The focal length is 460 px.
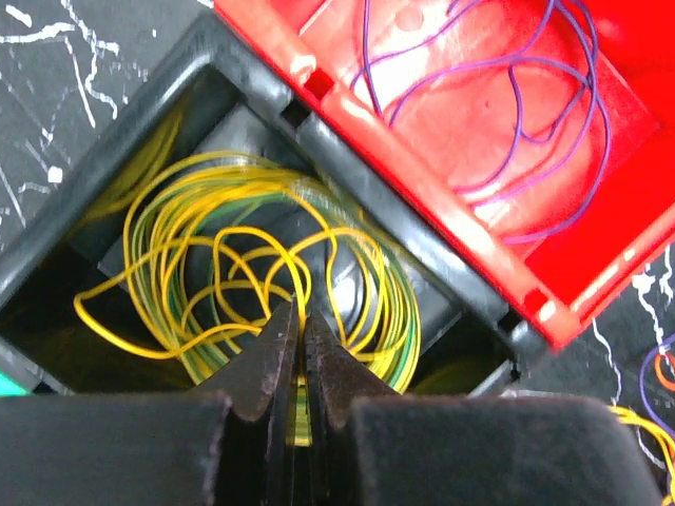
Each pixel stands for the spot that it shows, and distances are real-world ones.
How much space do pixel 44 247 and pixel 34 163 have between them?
92mm

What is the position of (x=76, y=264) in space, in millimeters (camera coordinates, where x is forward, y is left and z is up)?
(165, 99, -4)

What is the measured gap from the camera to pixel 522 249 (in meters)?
0.217

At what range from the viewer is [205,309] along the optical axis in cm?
20.3

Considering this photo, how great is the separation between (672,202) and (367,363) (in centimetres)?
13.7

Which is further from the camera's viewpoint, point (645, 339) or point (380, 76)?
point (645, 339)

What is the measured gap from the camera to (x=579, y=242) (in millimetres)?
200

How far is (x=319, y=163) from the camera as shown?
5.00 inches

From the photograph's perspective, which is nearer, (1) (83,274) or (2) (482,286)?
(2) (482,286)

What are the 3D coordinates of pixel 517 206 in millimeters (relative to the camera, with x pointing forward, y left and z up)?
(213, -82, 21)

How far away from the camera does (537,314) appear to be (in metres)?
0.140

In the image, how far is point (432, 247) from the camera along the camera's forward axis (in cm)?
13.5

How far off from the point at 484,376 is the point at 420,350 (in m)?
0.041

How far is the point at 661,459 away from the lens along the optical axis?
259mm

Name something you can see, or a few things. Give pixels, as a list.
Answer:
- yellow cable [216, 237]

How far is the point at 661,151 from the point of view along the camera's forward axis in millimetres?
201

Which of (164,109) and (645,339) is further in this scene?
(645,339)

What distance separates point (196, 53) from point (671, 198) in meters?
0.178
